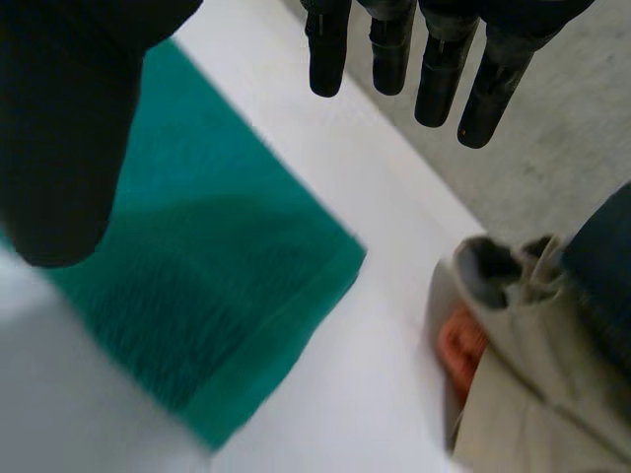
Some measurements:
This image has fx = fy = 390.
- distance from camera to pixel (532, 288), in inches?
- about 10.2 in
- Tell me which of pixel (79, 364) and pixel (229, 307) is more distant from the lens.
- pixel (229, 307)
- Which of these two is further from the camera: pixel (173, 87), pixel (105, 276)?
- pixel (173, 87)
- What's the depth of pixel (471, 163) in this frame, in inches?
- about 24.0 in
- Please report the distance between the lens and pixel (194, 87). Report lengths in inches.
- about 11.9 in
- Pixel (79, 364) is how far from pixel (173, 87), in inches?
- about 8.3 in
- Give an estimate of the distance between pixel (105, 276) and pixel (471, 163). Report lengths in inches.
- about 22.6 in
